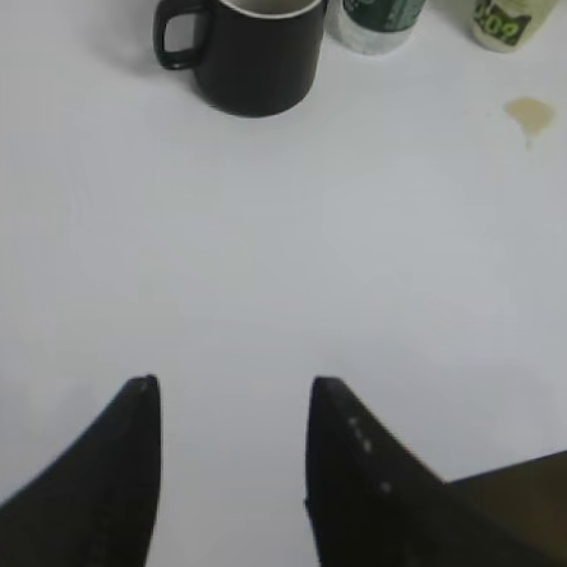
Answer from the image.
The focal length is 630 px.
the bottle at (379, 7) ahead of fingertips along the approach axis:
37.7 centimeters
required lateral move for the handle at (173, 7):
left
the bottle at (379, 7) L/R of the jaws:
right
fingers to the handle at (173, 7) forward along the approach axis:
32.6 centimeters
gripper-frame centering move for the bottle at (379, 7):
10.8 centimeters to the right and 7.6 centimeters up
